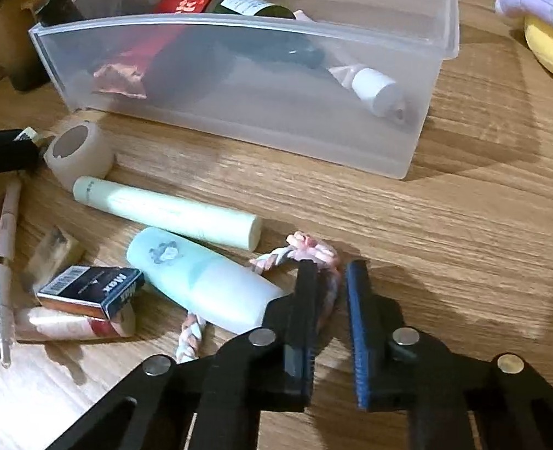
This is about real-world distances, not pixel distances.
d(the spot at x=346, y=258, the spot at x=446, y=208): 5 cm
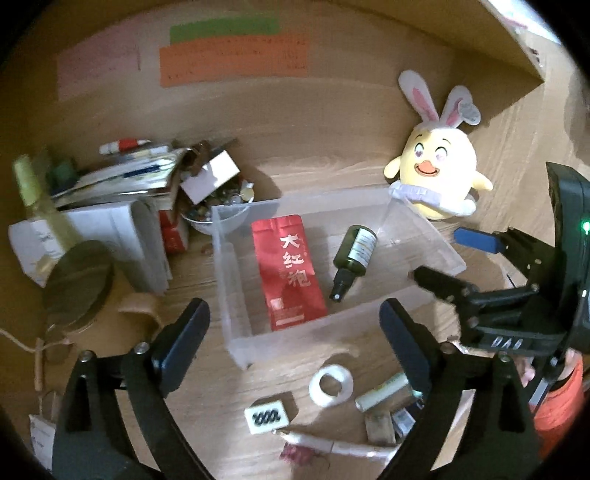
d(the spot at x=356, y=300, the spot at x=198, y=328): 21 cm
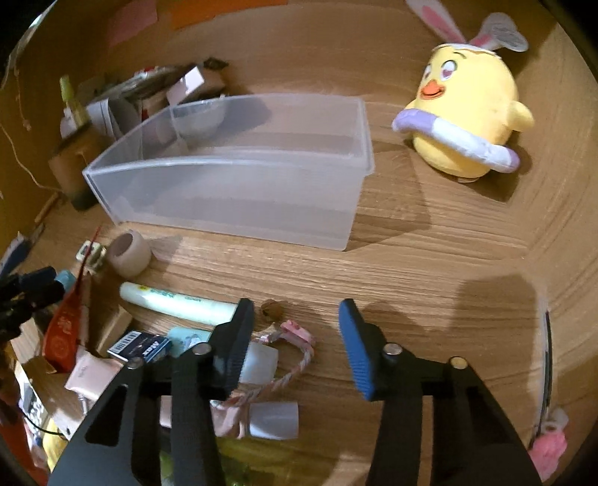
d(the spot at x=375, y=234, the spot at x=396, y=200): 6 cm
